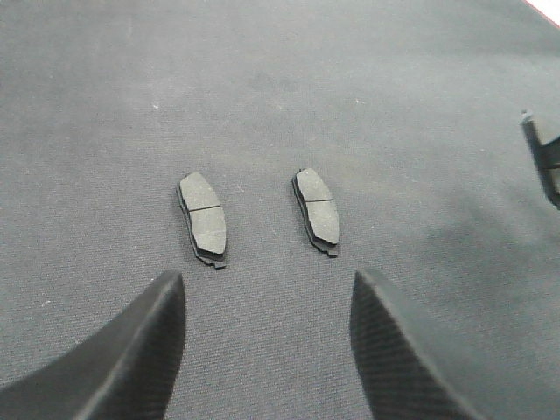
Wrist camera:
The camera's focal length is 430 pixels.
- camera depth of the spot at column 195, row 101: 0.547 meters
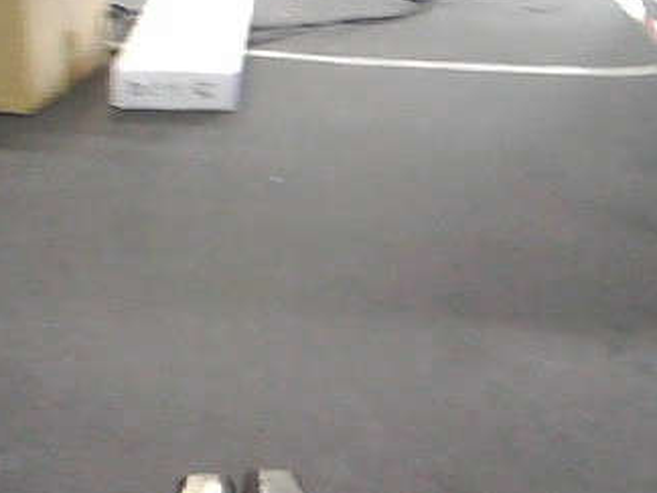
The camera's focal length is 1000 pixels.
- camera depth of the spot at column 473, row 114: 1.158 meters
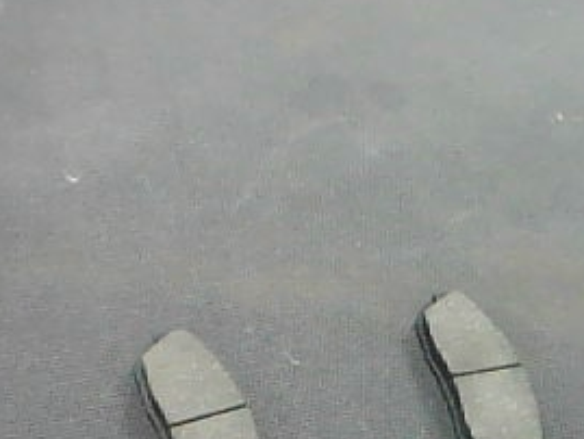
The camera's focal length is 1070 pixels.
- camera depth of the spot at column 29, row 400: 0.437 meters
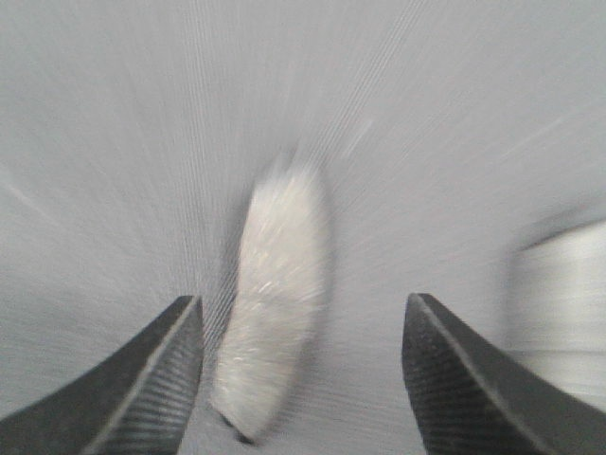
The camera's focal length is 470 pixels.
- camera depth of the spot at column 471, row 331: 0.097 meters
